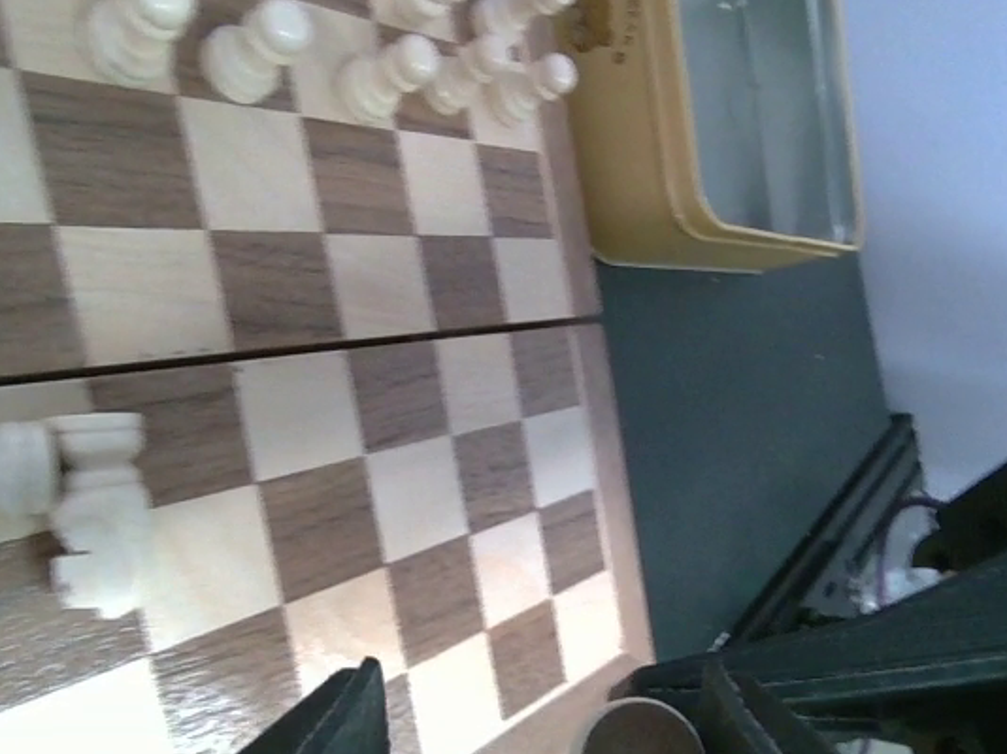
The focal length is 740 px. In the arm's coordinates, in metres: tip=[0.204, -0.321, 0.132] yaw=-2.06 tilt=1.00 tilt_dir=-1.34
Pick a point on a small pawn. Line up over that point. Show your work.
Small pawn: pixel (244, 57)
Where the gripper would land: (203, 644)
Error right in the image: about -0.007 m (measured parallel to the ground, though from here the point appears right of the landing spot)
Error up in the image: about 0.129 m
Image right, in the arm's axes = (cos(yaw), sin(yaw)) = (cos(-2.06), sin(-2.06)) = (-0.470, -0.883)
Image up, in the arm's axes = (-sin(yaw), cos(yaw)) = (0.883, -0.470)
Move = error right * image right + error up * image up = -0.007 * (-0.470, -0.883) + 0.129 * (0.883, -0.470) = (0.117, -0.054) m
Target = tip + move = (0.204, -0.321) + (0.117, -0.054) = (0.321, -0.375) m
Length of the move = sqrt(0.117^2 + (-0.054)^2) = 0.129 m
Lined up before moving (within 0.02 m)? 0.129 >= 0.02, so no
